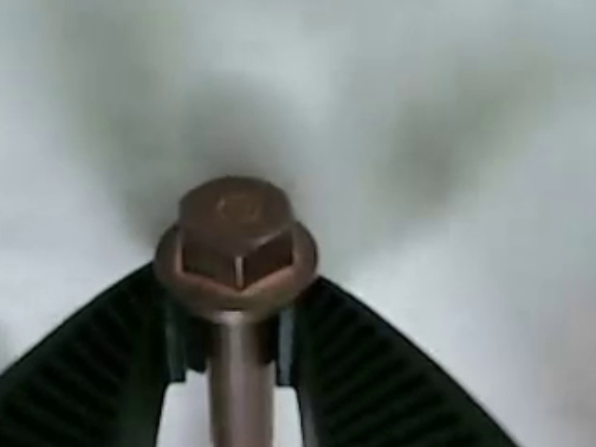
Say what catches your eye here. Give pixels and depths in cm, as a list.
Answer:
- copper bolt [236, 347]: 11.2 cm

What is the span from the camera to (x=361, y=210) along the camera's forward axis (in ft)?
0.380

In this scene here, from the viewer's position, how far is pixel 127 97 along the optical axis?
11.0cm

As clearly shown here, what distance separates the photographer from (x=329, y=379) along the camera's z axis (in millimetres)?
101

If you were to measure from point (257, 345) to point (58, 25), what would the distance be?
0.049 m

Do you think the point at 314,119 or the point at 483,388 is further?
the point at 483,388

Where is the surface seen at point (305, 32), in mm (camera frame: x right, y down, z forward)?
(1, -24, 103)

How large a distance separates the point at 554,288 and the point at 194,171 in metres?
0.053

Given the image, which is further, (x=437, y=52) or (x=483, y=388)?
(x=483, y=388)

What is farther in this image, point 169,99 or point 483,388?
point 483,388

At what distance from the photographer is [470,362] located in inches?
5.07

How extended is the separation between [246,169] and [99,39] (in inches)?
1.03

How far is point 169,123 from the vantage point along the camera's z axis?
11.1 centimetres

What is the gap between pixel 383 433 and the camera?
0.093 metres

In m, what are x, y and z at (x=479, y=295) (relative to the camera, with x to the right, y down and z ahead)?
(0.026, 0.010, 0.122)

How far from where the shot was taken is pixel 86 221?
121 millimetres

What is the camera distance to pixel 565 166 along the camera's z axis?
0.109 meters

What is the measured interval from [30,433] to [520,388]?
0.074 m
